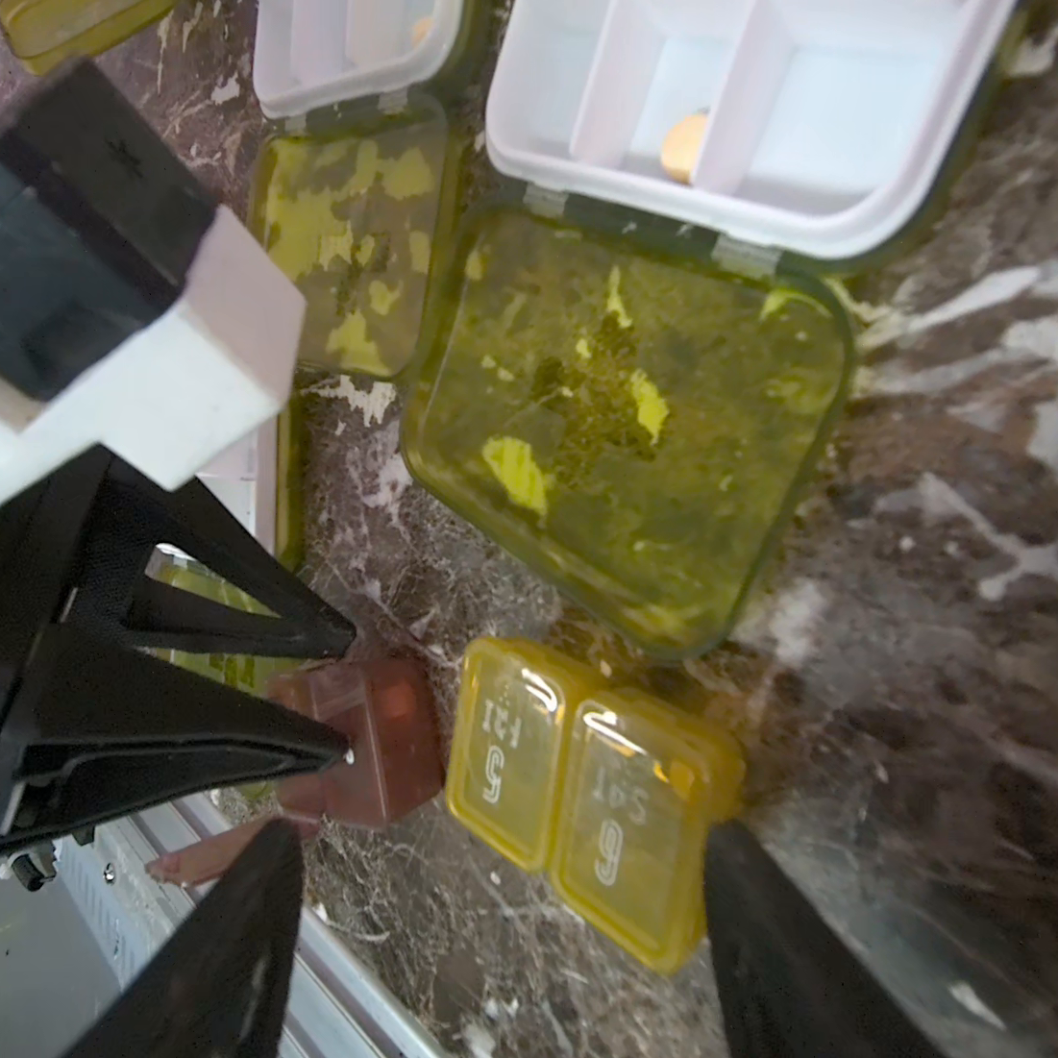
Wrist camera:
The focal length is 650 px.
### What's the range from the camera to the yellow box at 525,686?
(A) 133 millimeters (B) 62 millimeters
A

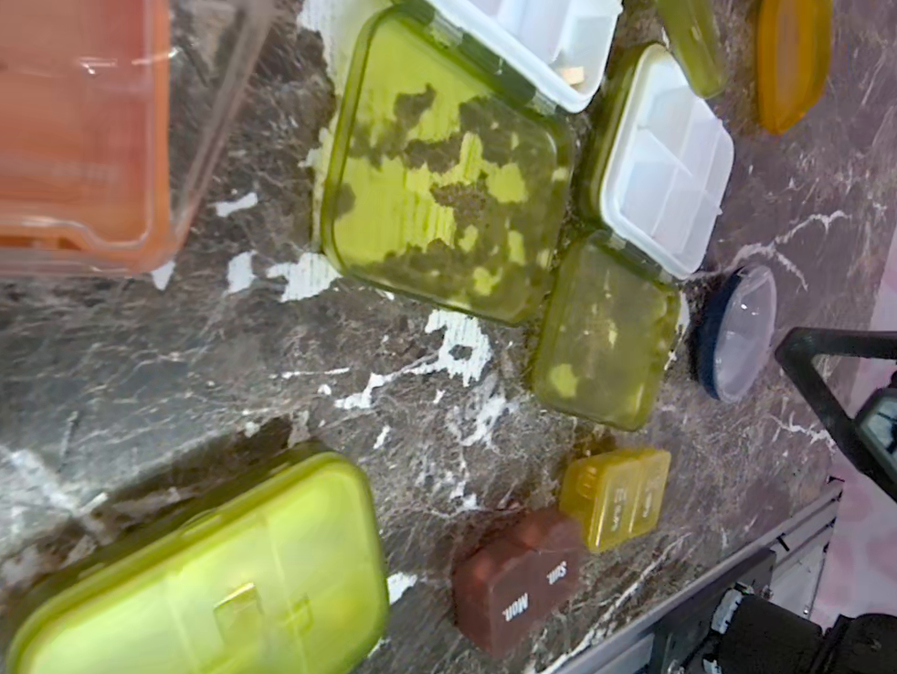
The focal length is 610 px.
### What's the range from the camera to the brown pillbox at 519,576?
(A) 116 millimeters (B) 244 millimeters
B

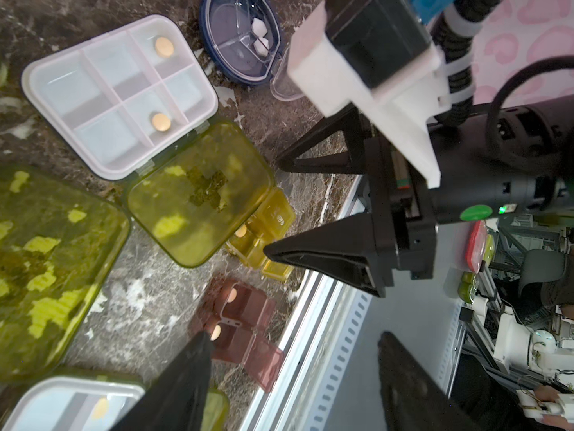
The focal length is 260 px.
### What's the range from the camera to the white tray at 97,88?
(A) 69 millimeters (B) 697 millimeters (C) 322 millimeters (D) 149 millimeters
D

